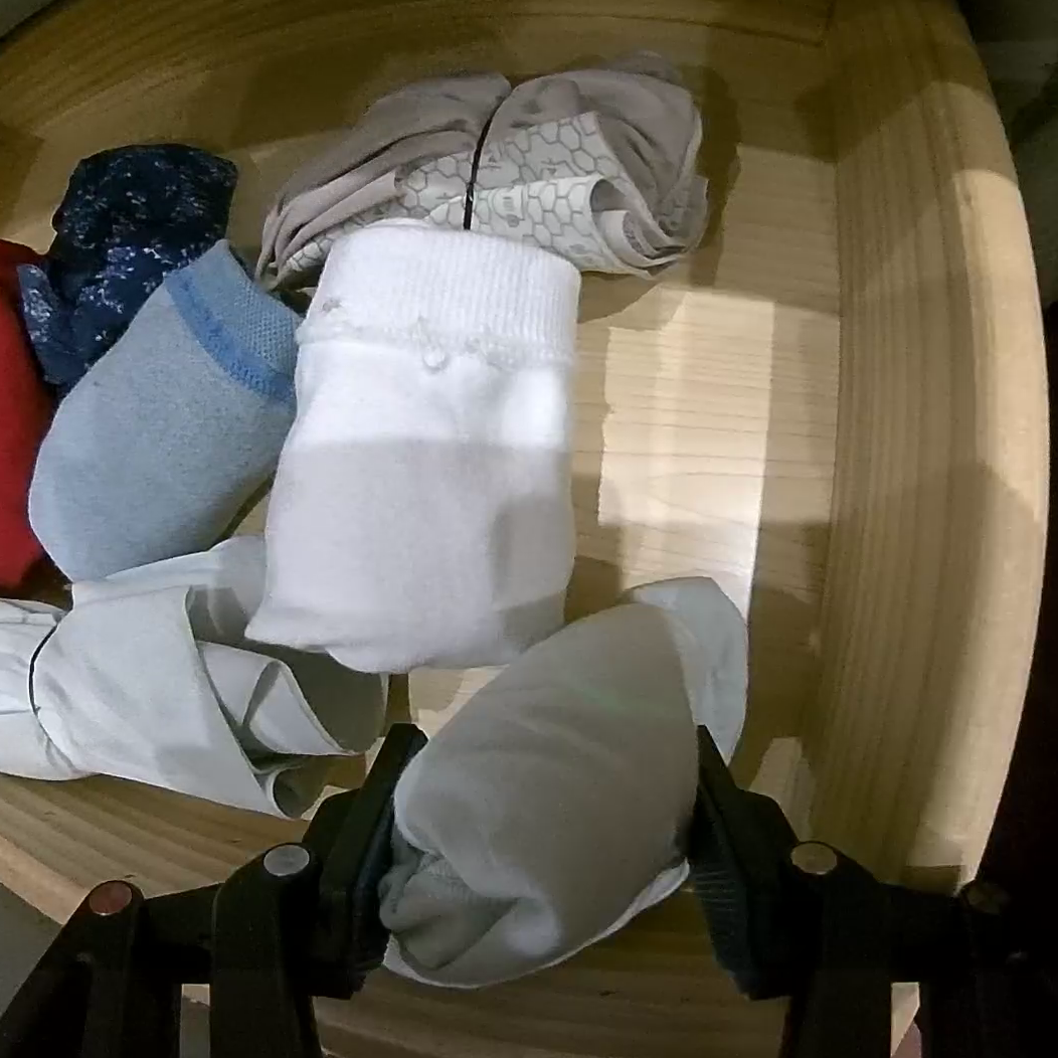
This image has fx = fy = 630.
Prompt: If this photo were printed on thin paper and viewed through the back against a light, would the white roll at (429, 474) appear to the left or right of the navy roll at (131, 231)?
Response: Left.

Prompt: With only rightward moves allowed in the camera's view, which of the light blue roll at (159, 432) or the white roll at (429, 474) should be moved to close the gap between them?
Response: The light blue roll.

